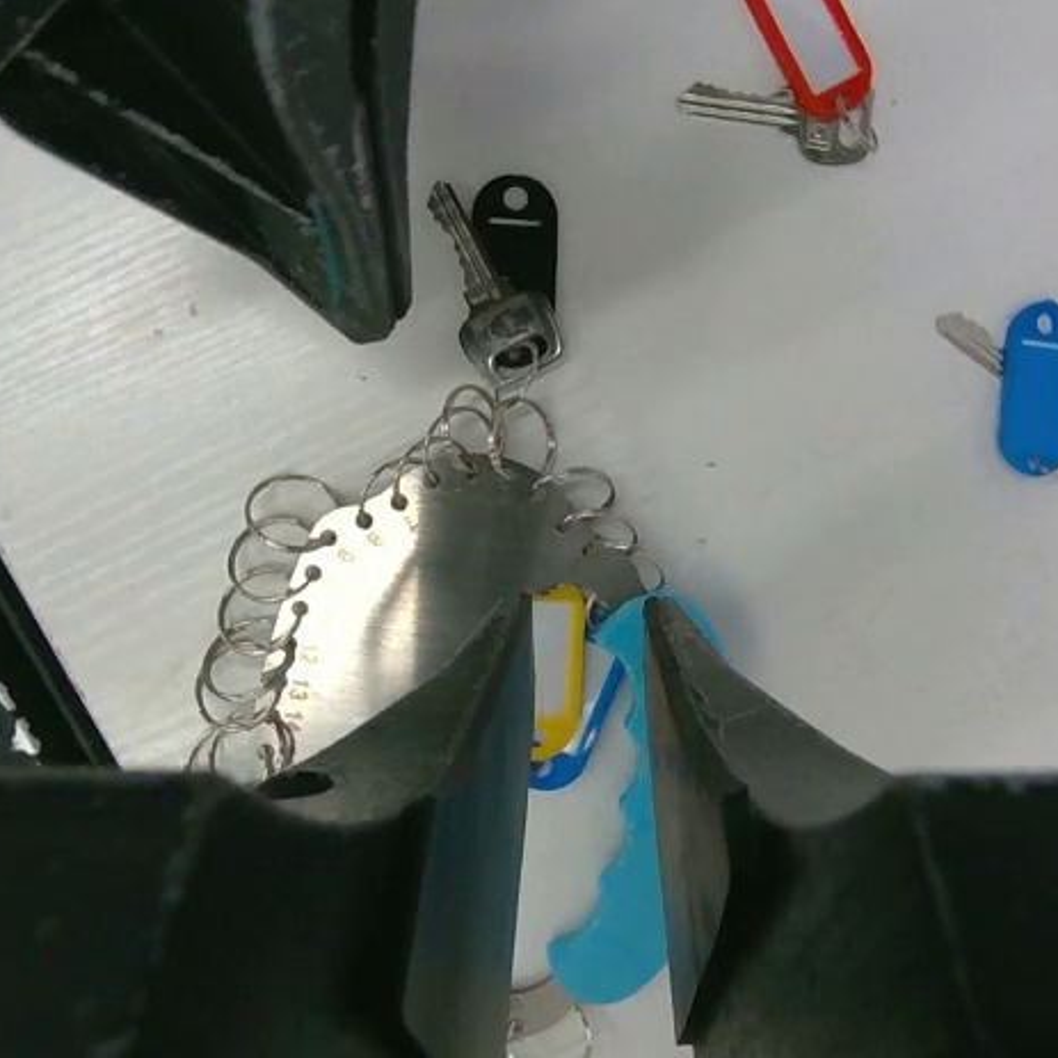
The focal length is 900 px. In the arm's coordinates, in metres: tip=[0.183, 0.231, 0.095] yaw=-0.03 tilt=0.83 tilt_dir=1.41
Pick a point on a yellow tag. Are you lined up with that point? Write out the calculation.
Yellow tag: pixel (558, 611)
Spot straight below the gripper: (544, 555)
Error right in the image ≈ 0.003 m
Error up in the image ≈ -0.014 m
Image right, in the arm's axes = (cos(yaw), sin(yaw)) = (cos(-0.03), sin(-0.03)) = (1.000, -0.030)
Image up, in the arm's axes = (-sin(yaw), cos(yaw)) = (0.030, 1.000)
Move = error right · image right + error up · image up = 0.003 · (1.000, -0.030) + (-0.014) · (0.030, 1.000) = (0.003, -0.014) m
Goal = tip + move = (0.183, 0.231) + (0.003, -0.014) = (0.186, 0.217) m
Distance to move = √(0.003² + (-0.014)²) = 0.014 m
Lined up (within 0.02 m)? 0.014 < 0.02, so yes
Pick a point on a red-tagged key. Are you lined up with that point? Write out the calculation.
Red-tagged key: pixel (800, 17)
Spot straight below the gripper: (544, 555)
Error right in the image ≈ 0.068 m
Error up in the image ≈ 0.140 m
Image right, in the arm's axes = (cos(yaw), sin(yaw)) = (cos(-0.03), sin(-0.03)) = (1.000, -0.030)
Image up, in the arm's axes = (-sin(yaw), cos(yaw)) = (0.030, 1.000)
Move = error right · image right + error up · image up = 0.068 · (1.000, -0.030) + 0.140 · (0.030, 1.000) = (0.072, 0.138) m
Goal = tip + move = (0.183, 0.231) + (0.072, 0.138) = (0.255, 0.369) m
Distance to move = √(0.072² + 0.138²) = 0.156 m
Lined up (within 0.02 m)? 0.156 ≥ 0.02, so no
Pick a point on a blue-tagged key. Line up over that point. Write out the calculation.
Blue-tagged key: pixel (1036, 430)
Spot straight below the gripper: (544, 555)
Error right in the image ≈ 0.136 m
Error up in the image ≈ 0.033 m
Image right, in the arm's axes = (cos(yaw), sin(yaw)) = (cos(-0.03), sin(-0.03)) = (1.000, -0.030)
Image up, in the arm's axes = (-sin(yaw), cos(yaw)) = (0.030, 1.000)
Move = error right · image right + error up · image up = 0.136 · (1.000, -0.030) + 0.033 · (0.030, 1.000) = (0.137, 0.029) m
Goal = tip + move = (0.183, 0.231) + (0.137, 0.029) = (0.320, 0.260) m
Distance to move = √(0.137² + 0.029²) = 0.140 m
Lined up to begin with (within 0.02 m)? 0.140 ≥ 0.02, so no
